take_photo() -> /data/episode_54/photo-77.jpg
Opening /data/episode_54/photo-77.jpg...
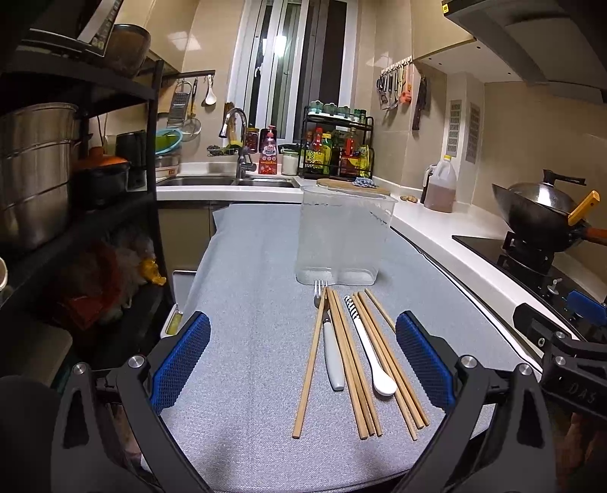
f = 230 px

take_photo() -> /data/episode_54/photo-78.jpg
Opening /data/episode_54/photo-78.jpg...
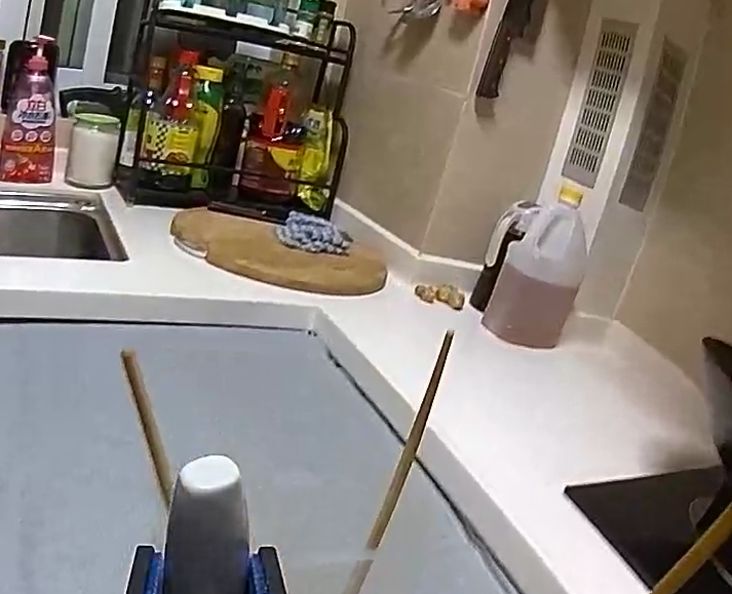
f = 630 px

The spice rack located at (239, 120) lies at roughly 1164 mm from the camera.
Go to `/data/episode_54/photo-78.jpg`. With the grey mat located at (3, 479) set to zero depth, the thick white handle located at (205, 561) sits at -314 mm.
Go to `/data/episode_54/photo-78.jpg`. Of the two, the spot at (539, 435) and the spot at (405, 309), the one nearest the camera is the spot at (539, 435).
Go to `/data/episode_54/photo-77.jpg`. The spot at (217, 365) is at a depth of 213 mm.
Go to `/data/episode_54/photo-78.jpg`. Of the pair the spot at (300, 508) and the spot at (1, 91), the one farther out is the spot at (1, 91).
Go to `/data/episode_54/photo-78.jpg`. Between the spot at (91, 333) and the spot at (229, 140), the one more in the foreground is the spot at (91, 333).
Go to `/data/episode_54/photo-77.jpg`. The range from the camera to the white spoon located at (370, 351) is 247 mm.
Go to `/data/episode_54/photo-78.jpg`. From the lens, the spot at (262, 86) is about 1157 mm away.
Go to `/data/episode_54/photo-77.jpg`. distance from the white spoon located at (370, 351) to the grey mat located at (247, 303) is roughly 178 mm
